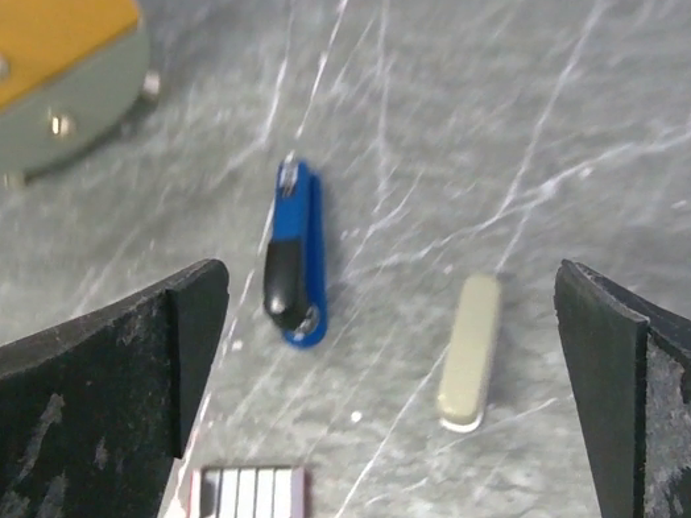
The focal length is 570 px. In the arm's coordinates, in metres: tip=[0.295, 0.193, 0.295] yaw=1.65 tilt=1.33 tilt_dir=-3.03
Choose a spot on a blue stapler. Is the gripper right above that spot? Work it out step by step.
Blue stapler: at (294, 256)
Going straight down, the gripper lands at: (451, 401)
Offset right in the picture ≈ -0.112 m
Offset up in the picture ≈ 0.104 m
Picture right, in the arm's axes = (cos(yaw), sin(yaw)) = (cos(1.65), sin(1.65)) = (-0.079, 0.997)
Picture up, in the arm's axes = (-sin(yaw), cos(yaw)) = (-0.997, -0.079)
Move = offset right × picture right + offset up × picture up = -0.112 × (-0.079, 0.997) + 0.104 × (-0.997, -0.079) = (-0.095, -0.120) m
Goal = tip + move = (0.295, 0.193) + (-0.095, -0.120) = (0.200, 0.073) m
Distance to move = √((-0.095)² + (-0.120)²) = 0.153 m
Lined up (within 0.02 m)? 0.153 ≥ 0.02, so no
